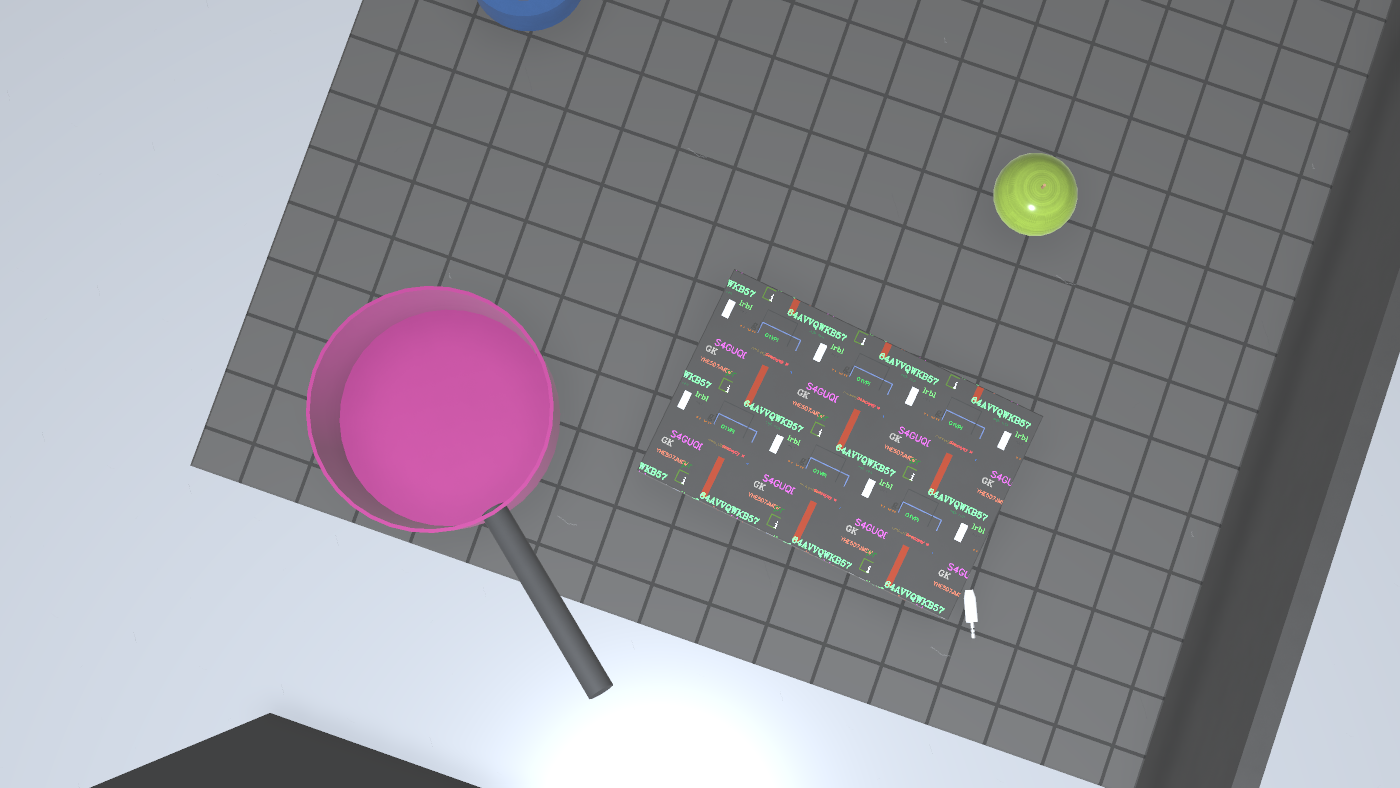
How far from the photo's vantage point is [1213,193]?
1642 millimetres

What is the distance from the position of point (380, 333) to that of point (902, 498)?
1.548ft

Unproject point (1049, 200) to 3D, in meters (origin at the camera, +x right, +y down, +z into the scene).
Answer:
(0.294, -0.163, 1.576)

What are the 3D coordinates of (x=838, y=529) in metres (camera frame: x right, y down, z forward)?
(0.116, 0.113, 1.567)

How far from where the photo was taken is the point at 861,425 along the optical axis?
1.57 meters

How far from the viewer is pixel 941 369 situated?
62.10 inches

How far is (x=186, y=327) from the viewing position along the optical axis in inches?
96.64

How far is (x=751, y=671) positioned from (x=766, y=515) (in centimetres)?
89.2

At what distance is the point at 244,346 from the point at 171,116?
955 millimetres

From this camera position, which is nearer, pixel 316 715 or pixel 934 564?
pixel 934 564

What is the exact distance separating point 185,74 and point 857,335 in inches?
50.02

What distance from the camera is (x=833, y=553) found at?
1.57m

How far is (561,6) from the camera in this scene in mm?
1613

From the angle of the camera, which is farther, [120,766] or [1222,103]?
[120,766]

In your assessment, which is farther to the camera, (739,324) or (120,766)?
(120,766)

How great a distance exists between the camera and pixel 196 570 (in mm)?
2431

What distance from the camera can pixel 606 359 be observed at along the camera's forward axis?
1630 millimetres
